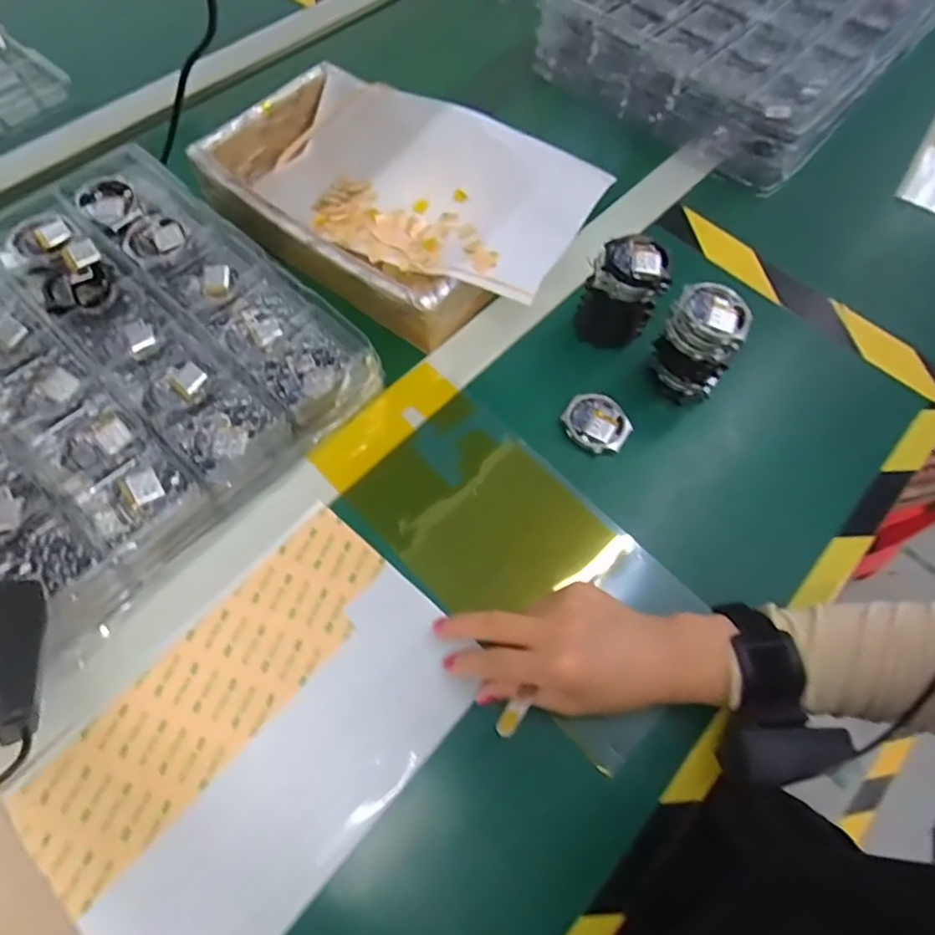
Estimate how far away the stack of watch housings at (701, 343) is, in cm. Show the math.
Endpoints: (731, 288), (664, 391)
Actual size ~ 9.2 cm
Size in the image = sqrt((731 - 664)**2 + (391 - 288)**2) = 123 px
Focal length ~ 600 px
Distance from the camera = focal length * actual size / size in the image = 600 * 9.2 / 123 = 44.9 cm
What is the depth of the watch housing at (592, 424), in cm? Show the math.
Endpoints: (567, 404), (625, 442)
Actual size ~ 5.3 cm
Size in the image = sqrt((625 - 567)**2 + (442 - 404)**2) = 69 px
Distance from the camera = focal length * actual size / size in the image = 600 * 5.3 / 69 = 46.1 cm
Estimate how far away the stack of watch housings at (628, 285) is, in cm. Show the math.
Endpoints: (652, 239), (588, 345)
Actual size ~ 9.7 cm
Size in the image = sqrt((652 - 588)**2 + (345 - 239)**2) = 124 px
Distance from the camera = focal length * actual size / size in the image = 600 * 9.7 / 124 = 46.9 cm
